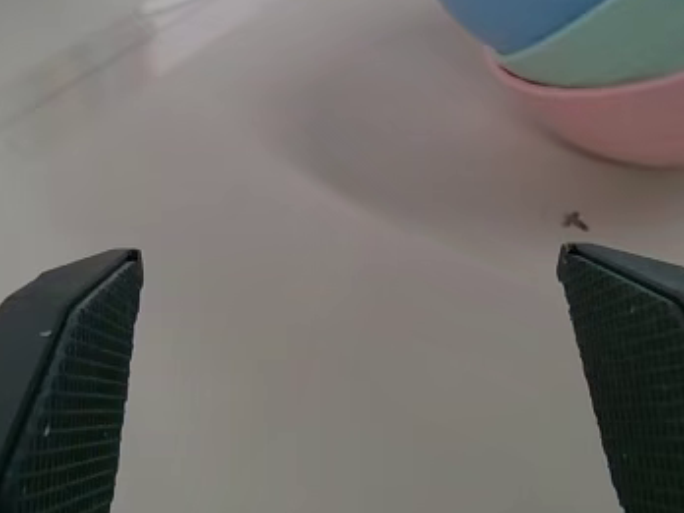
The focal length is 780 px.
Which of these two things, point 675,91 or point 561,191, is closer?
point 675,91

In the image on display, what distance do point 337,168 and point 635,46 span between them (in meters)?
0.115

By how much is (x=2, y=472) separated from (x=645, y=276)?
0.215 ft

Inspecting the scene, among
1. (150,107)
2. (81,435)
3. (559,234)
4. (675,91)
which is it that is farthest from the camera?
(150,107)

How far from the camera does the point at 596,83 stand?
0.210 meters

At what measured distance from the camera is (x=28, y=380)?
65 mm

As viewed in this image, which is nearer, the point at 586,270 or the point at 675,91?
the point at 586,270

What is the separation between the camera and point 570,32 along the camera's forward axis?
197 millimetres

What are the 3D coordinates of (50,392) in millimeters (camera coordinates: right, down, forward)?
(-25, 12, 65)

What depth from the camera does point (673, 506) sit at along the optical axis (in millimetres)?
79

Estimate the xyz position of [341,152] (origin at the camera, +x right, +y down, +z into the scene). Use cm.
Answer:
(0.0, -3.8, 28.4)

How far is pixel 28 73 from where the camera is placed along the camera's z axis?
35.2 centimetres

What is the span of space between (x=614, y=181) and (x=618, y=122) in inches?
1.72

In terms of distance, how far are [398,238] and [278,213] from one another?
43mm

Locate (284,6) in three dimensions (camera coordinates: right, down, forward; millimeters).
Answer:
(-28, -120, 368)

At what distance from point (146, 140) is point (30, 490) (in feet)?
0.843

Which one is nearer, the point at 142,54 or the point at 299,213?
the point at 299,213

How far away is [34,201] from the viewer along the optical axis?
0.285 meters

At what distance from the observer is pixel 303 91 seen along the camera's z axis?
315mm

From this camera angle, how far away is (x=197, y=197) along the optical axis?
0.276m

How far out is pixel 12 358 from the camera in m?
0.068

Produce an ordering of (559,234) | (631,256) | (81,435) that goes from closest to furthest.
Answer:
1. (81,435)
2. (631,256)
3. (559,234)

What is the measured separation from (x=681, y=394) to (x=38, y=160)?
0.915 ft
